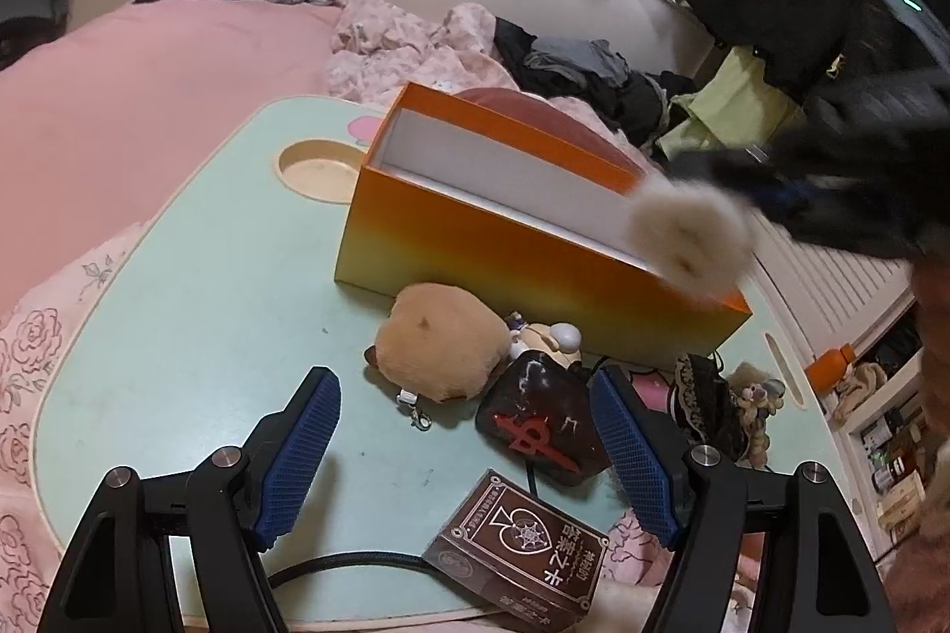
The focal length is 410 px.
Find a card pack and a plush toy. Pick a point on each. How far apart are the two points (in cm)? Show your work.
Card pack: at (523, 548), depth ≈ 10.4 cm
Plush toy: at (441, 343), depth ≈ 16.0 cm
Difference across the image ≈ 6.2 cm
Depth difference = 16.0 - 10.4 = 5.6 cm
Total distance = sqrt(difference across the image^2 + depth difference^2) = sqrt(6.2^2 + 5.6^2) = 8.4 cm
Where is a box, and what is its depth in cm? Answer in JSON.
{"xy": [532, 236], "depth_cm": 17.1}
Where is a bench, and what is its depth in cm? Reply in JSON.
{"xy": [196, 291], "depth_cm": 16.1}
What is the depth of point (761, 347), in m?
0.334
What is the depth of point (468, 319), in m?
0.170
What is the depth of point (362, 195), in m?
0.166
